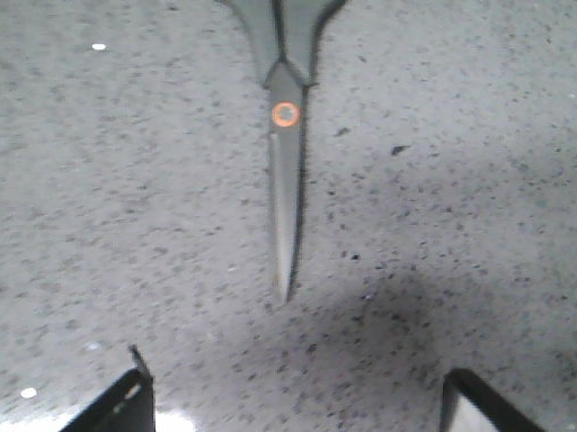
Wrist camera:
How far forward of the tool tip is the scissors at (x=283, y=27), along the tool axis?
16.9 centimetres
